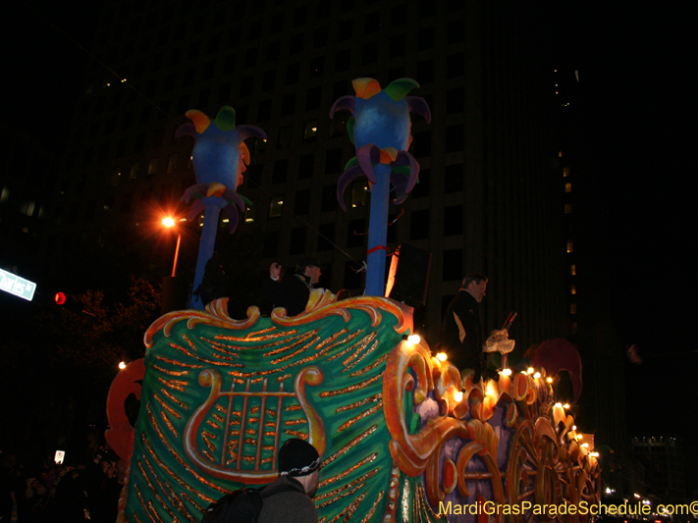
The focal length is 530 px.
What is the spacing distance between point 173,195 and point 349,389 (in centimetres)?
3870

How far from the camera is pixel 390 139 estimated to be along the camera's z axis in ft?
20.2

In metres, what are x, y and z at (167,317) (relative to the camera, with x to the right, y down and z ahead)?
(-2.02, 0.62, 5.98)

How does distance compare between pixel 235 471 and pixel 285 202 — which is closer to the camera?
pixel 235 471

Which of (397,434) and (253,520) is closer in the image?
(253,520)

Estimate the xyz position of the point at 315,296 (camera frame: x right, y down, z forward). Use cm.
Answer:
(-33, 35, 529)

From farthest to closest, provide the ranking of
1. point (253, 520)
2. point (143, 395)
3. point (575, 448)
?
point (575, 448), point (143, 395), point (253, 520)

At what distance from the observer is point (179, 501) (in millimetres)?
5281

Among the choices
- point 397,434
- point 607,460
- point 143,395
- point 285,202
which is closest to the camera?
point 397,434

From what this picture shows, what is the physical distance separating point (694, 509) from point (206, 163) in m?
12.0

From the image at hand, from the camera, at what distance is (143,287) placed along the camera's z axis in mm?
19762

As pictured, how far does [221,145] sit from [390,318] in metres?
3.80

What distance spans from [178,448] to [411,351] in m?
2.61

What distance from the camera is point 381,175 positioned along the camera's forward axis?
615 cm

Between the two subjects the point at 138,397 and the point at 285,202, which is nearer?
the point at 138,397

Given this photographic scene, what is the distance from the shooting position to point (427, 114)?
685 cm

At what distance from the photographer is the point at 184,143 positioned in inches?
1678

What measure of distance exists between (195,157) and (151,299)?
1359cm

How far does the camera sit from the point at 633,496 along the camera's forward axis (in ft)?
122

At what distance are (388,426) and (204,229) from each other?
391 cm

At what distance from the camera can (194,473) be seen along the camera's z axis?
208 inches

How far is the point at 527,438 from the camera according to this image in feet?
24.5

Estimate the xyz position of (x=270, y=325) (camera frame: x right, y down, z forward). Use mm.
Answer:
(-793, 645, 5417)
